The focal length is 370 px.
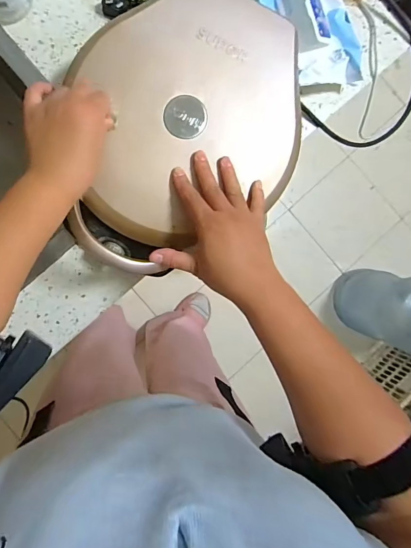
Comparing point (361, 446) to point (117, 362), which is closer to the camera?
point (361, 446)

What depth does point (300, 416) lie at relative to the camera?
0.353 meters

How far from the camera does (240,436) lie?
335 mm

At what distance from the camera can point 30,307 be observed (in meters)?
0.483

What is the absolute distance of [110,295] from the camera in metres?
0.506

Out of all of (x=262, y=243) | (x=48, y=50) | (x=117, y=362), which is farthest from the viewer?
(x=117, y=362)

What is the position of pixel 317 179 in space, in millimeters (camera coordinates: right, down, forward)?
(404, -368, 1420)

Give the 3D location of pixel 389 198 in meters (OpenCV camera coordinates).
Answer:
(0.665, -0.302, 1.478)

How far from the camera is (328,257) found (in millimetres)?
1484

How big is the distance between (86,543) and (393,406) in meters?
0.250

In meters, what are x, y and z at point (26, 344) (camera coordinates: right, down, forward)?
(-0.147, 0.055, 0.296)

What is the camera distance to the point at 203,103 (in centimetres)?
39.8

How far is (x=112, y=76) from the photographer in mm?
366

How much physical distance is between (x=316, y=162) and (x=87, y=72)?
1182mm

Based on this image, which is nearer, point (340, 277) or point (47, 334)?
point (47, 334)

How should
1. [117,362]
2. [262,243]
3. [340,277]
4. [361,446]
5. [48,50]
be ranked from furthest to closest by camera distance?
[340,277], [117,362], [48,50], [262,243], [361,446]

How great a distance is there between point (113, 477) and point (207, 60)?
15.67 inches

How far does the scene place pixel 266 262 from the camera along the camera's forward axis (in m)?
0.368

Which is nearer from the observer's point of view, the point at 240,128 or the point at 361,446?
the point at 361,446

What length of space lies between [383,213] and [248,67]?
4.043ft

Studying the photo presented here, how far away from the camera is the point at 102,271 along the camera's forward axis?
49.8 cm

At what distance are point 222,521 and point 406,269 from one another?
1.403 meters

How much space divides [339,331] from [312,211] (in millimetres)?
462
